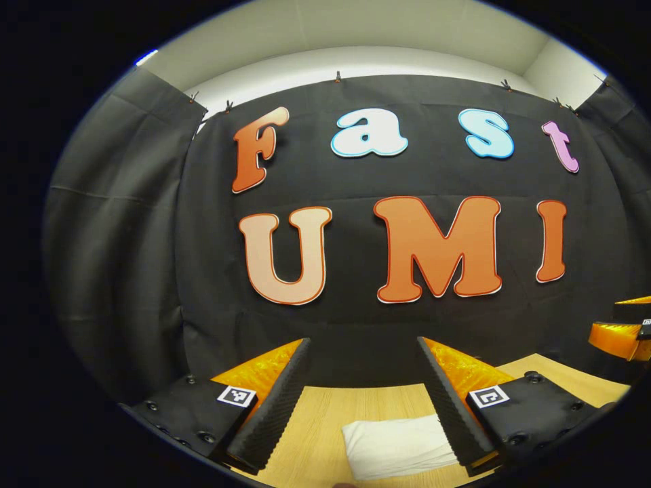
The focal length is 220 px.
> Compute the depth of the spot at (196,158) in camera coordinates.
75.3 centimetres.
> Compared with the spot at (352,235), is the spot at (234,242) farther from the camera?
Yep.
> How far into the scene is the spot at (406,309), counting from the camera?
51.4 centimetres.
